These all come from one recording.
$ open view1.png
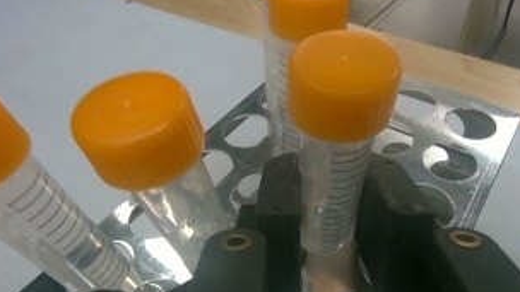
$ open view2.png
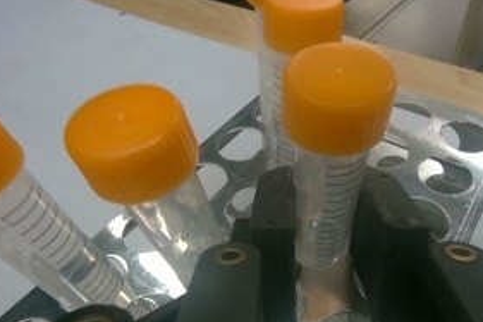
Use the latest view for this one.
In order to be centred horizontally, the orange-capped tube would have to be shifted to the left.
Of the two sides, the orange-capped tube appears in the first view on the right.
